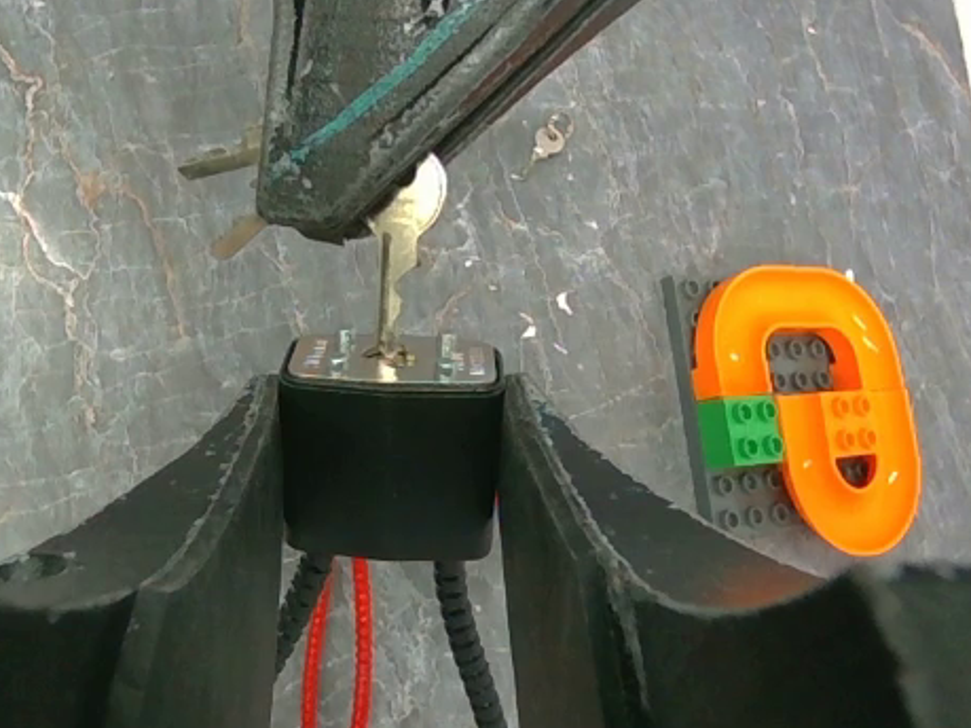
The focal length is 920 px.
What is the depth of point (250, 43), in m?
0.39
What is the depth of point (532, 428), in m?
0.12
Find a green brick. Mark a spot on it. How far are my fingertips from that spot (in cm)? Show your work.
Where the fingertips would meet: at (396, 391), depth ≈ 15.0 cm
Green brick: at (737, 422), depth ≈ 42.0 cm
Forward = object depth − fingertip depth = 42.0 − 15.0 = 27.0 cm
Right of the fingertips ≈ 15.4 cm
Down from the fingertips ≈ 4.5 cm
Total distance = √(forward² + right² + down²) = √(27.0² + 15.4² + 4.5²) = 31.4 cm
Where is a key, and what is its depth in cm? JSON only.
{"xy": [407, 216], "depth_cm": 13.7}
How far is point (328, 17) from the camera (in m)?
0.13
